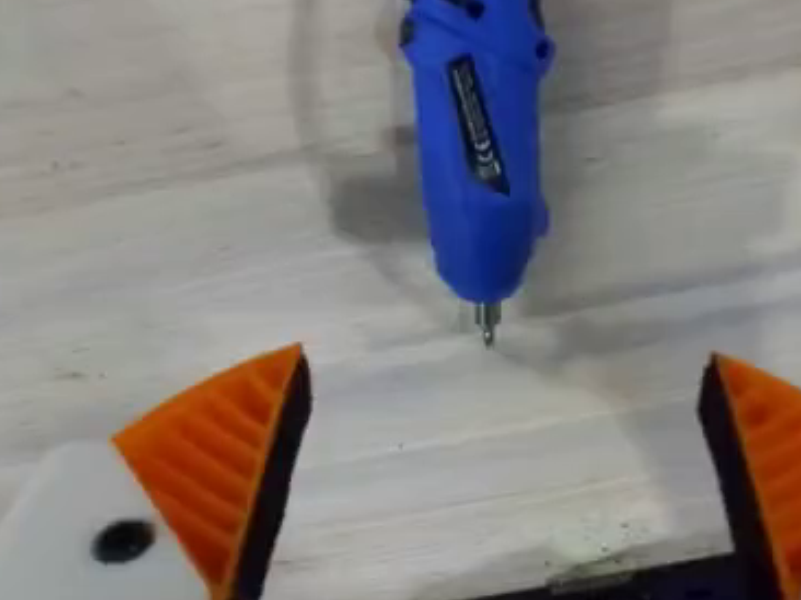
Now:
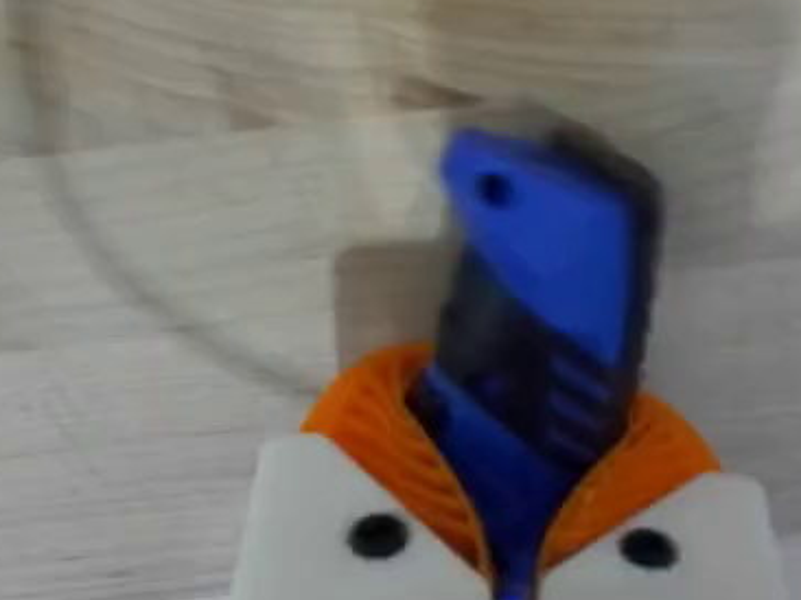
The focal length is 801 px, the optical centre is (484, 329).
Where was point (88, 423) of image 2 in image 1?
[198, 2]
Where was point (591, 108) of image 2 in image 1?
out of view
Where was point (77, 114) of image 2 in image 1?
out of view
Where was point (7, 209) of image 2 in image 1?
out of view
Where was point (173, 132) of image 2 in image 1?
out of view
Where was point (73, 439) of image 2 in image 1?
[188, 17]
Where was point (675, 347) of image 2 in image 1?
out of view
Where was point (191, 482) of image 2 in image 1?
[267, 53]
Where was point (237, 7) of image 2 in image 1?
out of view
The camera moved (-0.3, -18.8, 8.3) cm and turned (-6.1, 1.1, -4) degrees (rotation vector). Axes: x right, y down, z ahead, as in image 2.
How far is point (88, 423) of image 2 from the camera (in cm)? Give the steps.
Same point in image 1: (198, 2)
Lens distortion: small
Corrected for the turn = (198, 2) rotated by (6.1, -1.1, 4) degrees = (193, -127)
Shift in y = -127 − 423 = -550 px
Pixels from centre = -127 − 329 = -456 px
Depth = (focal length × move down − pixels from centre × move ahead) / shift = (801 × (-18.8) − (-456) × 8.3) / (-550) = (-15058.8 − (-3784.8)) / (-550) = -11274 / (-550) = 20.5 cm
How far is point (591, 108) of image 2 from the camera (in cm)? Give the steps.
Same point in image 1: out of view, so can't triangulate
Depth ≈ 17.0 cm
